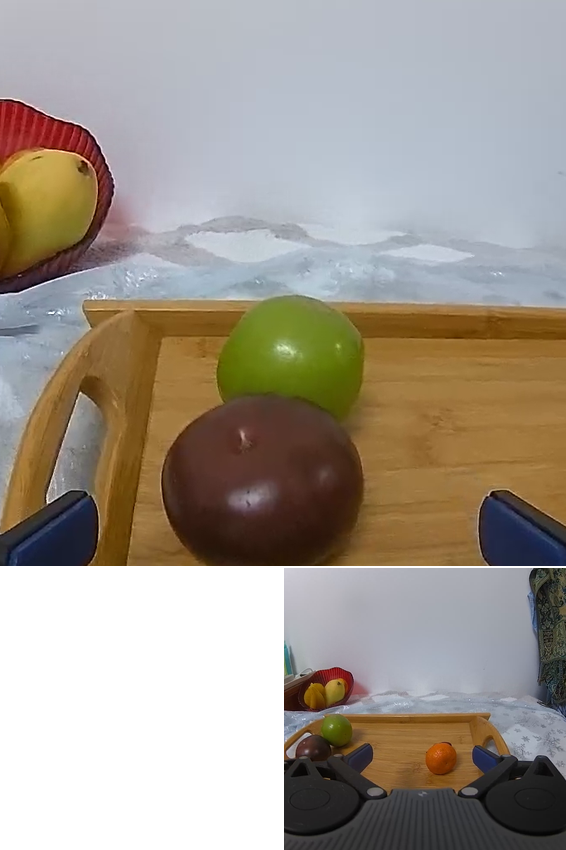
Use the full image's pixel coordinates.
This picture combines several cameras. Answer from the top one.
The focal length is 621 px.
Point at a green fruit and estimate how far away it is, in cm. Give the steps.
Location: (292, 354)
Endpoints: (224, 342), (364, 366)
Size in the image = √((364 - 224)² + (366 - 342)²) = 142 px
Physical size ≈ 5.6 cm
Distance from the camera = focal length × physical size / size in the image = 621 × 5.6 / 142 = 24.5 cm
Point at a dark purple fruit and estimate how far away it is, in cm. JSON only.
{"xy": [264, 487], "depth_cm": 17.9}
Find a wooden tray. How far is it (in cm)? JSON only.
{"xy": [504, 404], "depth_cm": 29.0}
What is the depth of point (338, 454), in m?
0.19
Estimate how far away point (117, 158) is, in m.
0.57
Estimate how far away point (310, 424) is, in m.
0.20
